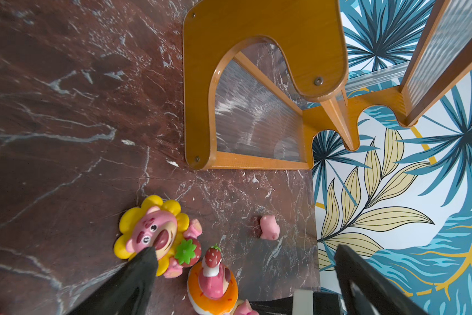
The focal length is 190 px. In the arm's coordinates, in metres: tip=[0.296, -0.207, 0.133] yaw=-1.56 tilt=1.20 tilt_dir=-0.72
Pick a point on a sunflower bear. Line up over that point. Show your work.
Sunflower bear: pixel (152, 232)
Spot straight below the gripper: (127, 238)
Gap right in the picture ≈ 0.011 m
Gap up in the picture ≈ 0.003 m
Picture right, in the arm's axes = (cos(yaw), sin(yaw)) = (cos(-1.56), sin(-1.56)) = (0.011, -1.000)
Picture up, in the arm's axes = (-sin(yaw), cos(yaw)) = (1.000, 0.011)
Move = gap right × picture right + gap up × picture up = 0.011 × (0.011, -1.000) + 0.003 × (1.000, 0.011) = (0.003, -0.011) m
Target = tip + move = (0.296, -0.207) + (0.003, -0.011) = (0.299, -0.218) m
Distance to move = √(0.003² + (-0.011)²) = 0.011 m
Lined up to begin with (within 0.02 m)? 0.011 < 0.02, so yes
